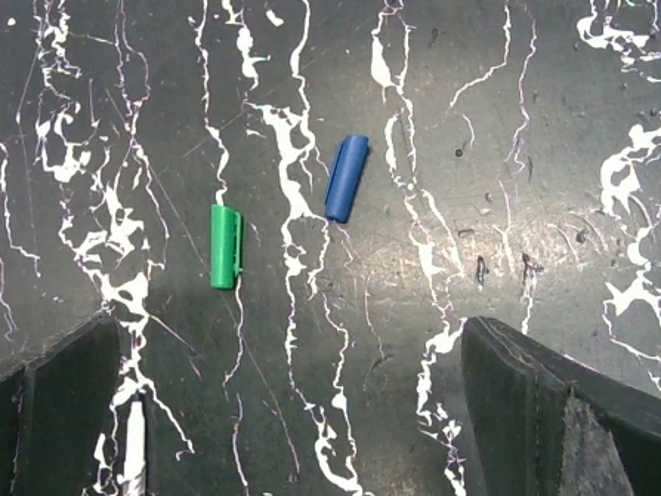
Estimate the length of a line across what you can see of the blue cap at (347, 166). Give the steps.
Actual size ≈ 4.3 cm
Edge pixels: (332, 220), (357, 135)
Size in the image = √((357 − 332)² + (220 − 135)²) = 89 px
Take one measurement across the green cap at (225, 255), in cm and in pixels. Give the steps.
Actual size ≈ 4.0 cm
Edge pixels: (225, 289), (227, 208)
Size in the image = √((227 − 225)² + (289 − 208)²) = 81 px
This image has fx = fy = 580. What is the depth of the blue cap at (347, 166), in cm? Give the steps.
Distance = focal length × actual size / size in the image = 580 × 4.3 / 89 = 28.0 cm
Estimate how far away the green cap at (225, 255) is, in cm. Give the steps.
Distance = focal length × actual size / size in the image = 580 × 4.0 / 81 = 28.6 cm
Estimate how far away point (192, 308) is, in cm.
29.9
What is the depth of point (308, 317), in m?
0.28
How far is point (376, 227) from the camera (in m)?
0.28
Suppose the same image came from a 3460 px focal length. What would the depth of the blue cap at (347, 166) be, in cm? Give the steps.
Distance = focal length × actual size / size in the image = 3460 × 4.3 / 89 = 167.2 cm
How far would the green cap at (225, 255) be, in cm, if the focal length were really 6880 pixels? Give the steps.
Distance = focal length × actual size / size in the image = 6880 × 4.0 / 81 = 339.8 cm
